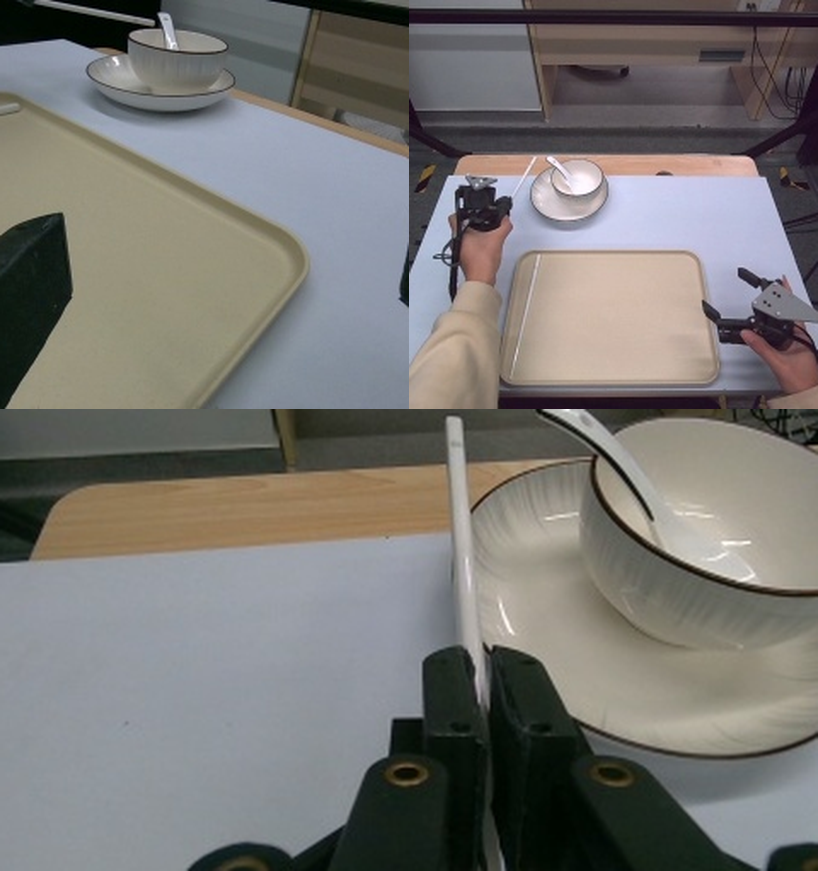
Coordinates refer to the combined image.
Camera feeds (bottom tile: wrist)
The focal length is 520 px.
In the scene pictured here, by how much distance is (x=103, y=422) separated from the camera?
126.9 centimetres

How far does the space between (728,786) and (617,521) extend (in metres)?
0.115

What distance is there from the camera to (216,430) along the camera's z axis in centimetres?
132.3

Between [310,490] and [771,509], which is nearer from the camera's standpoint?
[771,509]

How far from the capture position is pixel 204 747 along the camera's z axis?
0.209m

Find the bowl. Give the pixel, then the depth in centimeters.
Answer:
(747, 543), 23.8 centimeters

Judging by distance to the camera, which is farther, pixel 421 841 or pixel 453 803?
pixel 453 803

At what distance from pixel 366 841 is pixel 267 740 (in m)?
0.163

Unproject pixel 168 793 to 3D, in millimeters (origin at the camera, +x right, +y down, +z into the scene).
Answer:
(-91, 58, 197)

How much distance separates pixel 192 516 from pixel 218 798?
20.5 centimetres

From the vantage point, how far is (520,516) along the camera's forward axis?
0.273 metres

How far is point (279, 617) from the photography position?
25.4cm

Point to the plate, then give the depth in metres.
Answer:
(759, 699), 0.215 metres

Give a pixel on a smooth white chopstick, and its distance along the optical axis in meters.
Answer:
[465, 555], 0.158 meters

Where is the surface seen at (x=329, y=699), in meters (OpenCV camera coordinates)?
(-0.034, 0.026, 0.225)

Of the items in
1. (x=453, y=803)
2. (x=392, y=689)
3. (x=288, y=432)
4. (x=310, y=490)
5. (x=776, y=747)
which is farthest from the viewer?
(x=288, y=432)

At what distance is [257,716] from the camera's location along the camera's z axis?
21.9 centimetres

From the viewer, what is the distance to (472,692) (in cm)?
9.2

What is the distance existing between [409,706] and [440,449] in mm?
1371

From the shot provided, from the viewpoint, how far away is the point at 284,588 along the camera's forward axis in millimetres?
267
